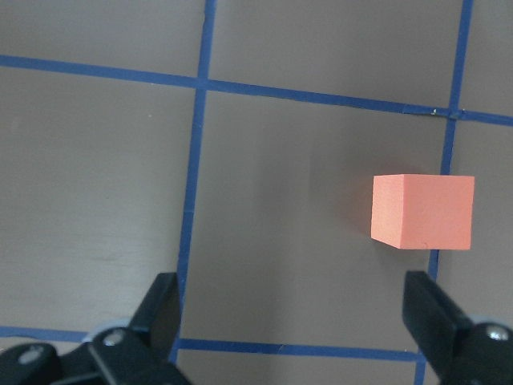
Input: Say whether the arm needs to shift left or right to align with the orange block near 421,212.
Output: Right
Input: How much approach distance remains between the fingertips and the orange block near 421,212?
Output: About 0.145 meters
